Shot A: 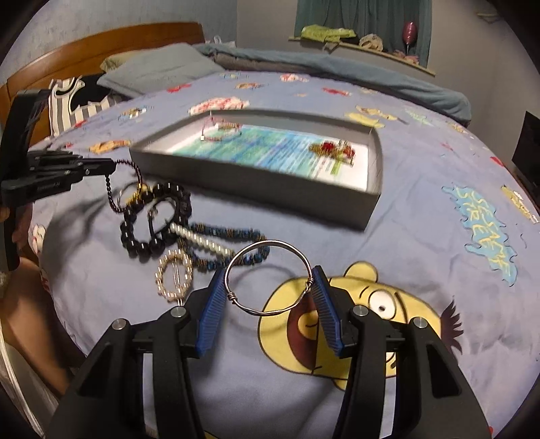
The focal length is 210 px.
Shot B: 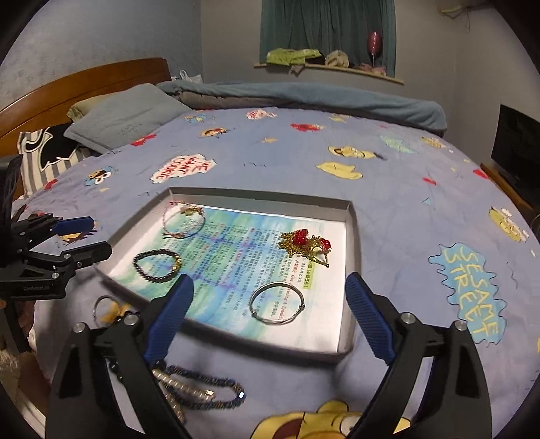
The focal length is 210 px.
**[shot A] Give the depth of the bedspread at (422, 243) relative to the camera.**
Depth: 5.5 inches.

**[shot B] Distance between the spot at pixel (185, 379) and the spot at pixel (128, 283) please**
About 5.4 inches apart.

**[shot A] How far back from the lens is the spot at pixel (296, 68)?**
It's roughly 37.5 inches from the lens.

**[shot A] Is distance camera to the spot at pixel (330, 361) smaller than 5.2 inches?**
yes

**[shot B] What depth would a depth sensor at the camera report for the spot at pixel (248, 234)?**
It's about 10.5 inches away.

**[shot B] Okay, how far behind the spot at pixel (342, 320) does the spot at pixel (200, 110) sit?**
About 36.7 inches further away.

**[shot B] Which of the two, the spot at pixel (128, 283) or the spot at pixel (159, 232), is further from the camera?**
I think the spot at pixel (159, 232).

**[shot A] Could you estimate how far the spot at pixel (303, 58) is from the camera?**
36.1 inches or so.

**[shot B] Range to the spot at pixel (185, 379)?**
5.0 inches, roughly.

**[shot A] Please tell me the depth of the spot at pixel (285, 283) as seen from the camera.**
Depth: 5.2 inches.

